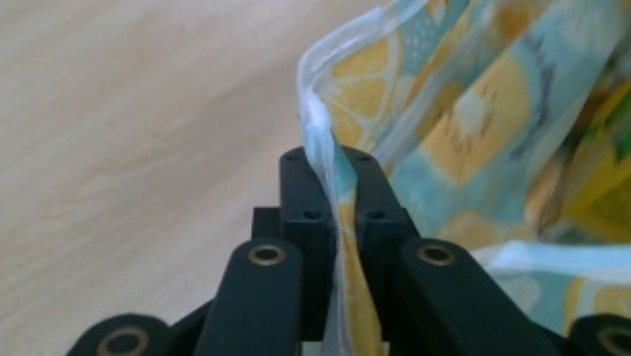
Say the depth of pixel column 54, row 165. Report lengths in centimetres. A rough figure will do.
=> About 21 cm
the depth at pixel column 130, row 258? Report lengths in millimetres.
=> About 193 mm
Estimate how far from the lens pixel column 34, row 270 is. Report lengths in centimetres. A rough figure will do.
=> About 19 cm
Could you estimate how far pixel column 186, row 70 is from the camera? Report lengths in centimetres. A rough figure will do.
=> About 24 cm
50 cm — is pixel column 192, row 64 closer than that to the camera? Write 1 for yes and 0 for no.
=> 1
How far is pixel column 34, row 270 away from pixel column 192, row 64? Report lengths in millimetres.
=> About 128 mm
